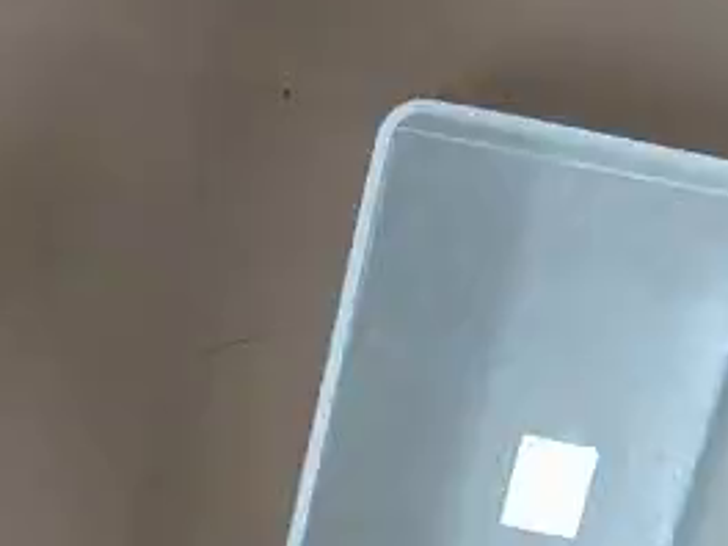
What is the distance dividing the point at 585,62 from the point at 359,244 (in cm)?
15.4

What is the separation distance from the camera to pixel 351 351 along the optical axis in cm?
48.6

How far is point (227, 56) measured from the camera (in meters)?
0.455

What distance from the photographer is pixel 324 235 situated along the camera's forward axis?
47.4cm

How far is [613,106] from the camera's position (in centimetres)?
47.1

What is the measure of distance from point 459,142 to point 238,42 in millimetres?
104

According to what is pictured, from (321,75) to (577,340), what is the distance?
0.164m

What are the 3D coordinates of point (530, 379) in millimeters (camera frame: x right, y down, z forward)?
(73, 48, 494)

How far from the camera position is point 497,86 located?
0.466m

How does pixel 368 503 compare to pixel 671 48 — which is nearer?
pixel 671 48

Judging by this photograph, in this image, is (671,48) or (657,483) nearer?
(671,48)

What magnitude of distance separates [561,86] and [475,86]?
0.036 meters

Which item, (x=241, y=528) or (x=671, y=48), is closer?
(x=671, y=48)

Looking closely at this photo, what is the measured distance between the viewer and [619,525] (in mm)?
511

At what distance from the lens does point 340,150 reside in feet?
1.531

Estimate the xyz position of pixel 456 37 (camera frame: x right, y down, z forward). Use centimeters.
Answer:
(3.8, -10.0, 46.0)

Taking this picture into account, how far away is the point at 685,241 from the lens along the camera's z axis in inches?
19.09

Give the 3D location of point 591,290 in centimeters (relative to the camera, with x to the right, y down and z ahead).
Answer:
(9.9, 0.8, 48.7)

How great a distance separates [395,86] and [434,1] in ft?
0.128

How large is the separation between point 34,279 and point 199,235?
0.256 feet

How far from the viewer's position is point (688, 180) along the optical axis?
0.478 meters
